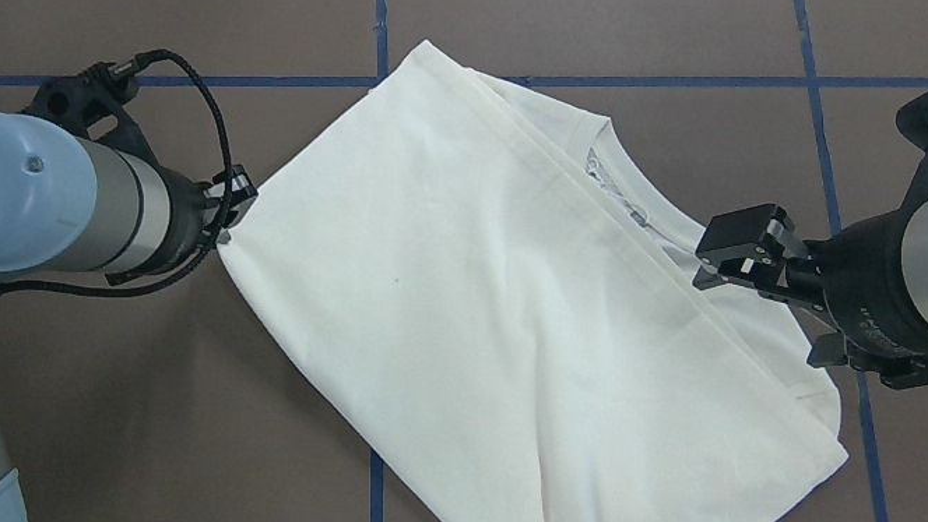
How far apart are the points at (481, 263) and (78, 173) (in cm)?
42.0
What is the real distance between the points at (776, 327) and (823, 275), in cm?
31.6
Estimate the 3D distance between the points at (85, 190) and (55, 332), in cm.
37.8
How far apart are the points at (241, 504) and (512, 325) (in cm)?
26.0
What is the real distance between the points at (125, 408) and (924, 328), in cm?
58.4
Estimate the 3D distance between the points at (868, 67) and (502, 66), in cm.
34.0
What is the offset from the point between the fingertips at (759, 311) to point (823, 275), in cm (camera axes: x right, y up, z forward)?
-0.9, 3.3, -11.8
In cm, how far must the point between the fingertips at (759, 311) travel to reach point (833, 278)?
13.3
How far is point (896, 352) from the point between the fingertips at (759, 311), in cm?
13.9
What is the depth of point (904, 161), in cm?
87.8
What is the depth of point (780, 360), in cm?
80.0
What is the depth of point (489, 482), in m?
0.76
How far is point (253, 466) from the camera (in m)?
0.78
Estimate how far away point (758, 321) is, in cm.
81.7
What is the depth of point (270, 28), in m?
0.92
